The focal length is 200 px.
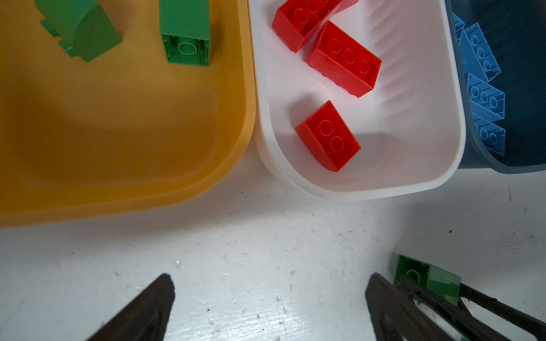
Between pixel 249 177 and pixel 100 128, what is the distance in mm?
111

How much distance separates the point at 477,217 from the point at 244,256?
0.283m

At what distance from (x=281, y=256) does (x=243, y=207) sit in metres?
0.051

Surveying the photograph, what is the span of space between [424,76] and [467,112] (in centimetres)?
4.3

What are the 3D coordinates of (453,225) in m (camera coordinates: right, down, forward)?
(0.207, 0.059, 0.237)

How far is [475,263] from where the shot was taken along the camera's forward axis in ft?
0.792

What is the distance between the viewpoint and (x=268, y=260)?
0.555 feet

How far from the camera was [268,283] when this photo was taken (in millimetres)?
167

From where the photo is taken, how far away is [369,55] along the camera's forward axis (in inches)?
7.40

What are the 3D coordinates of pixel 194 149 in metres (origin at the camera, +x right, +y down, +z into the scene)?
(-0.061, -0.015, 0.156)

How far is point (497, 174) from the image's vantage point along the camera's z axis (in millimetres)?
270

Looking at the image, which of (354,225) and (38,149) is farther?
(354,225)

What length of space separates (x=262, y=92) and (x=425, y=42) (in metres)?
0.165

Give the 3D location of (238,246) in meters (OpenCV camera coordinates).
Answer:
(-0.028, 0.057, 0.163)

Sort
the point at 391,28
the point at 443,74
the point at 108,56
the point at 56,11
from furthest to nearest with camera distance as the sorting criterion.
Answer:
the point at 391,28, the point at 443,74, the point at 108,56, the point at 56,11

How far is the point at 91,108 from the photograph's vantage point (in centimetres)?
13.8

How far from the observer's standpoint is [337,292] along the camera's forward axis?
0.608 feet

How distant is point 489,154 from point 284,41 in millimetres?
189

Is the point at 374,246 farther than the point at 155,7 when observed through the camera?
Yes

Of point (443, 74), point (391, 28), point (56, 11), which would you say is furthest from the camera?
point (391, 28)

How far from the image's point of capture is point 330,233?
7.43 inches

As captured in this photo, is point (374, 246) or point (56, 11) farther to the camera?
point (374, 246)

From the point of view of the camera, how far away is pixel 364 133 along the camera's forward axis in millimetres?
208
